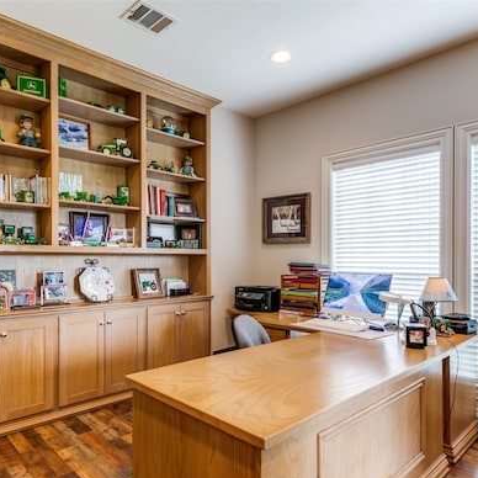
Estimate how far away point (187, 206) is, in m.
3.77
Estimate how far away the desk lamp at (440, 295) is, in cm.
231.4
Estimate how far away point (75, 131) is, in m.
3.06
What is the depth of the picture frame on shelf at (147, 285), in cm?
356.8
